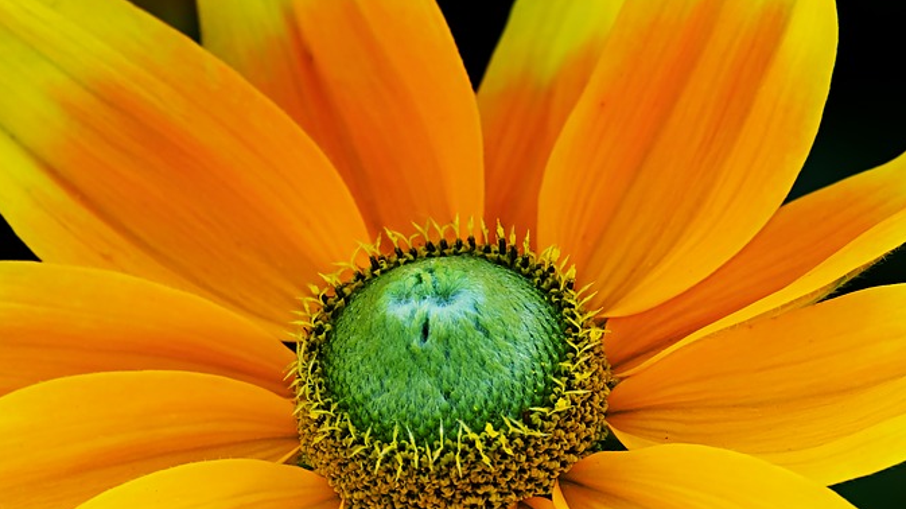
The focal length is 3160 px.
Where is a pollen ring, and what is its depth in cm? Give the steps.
Location: (448, 381)
Endpoints: (298, 422), (603, 333)
Apparent span = √((603 - 298)² + (422 - 333)²) = 318 px
Real span ≈ 2.0 cm
Depth = focal length × real span / apparent span = 3160 × 2.0 / 318 = 19.9 cm
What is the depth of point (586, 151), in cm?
19.9
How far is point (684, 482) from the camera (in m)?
0.188
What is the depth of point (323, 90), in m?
0.208
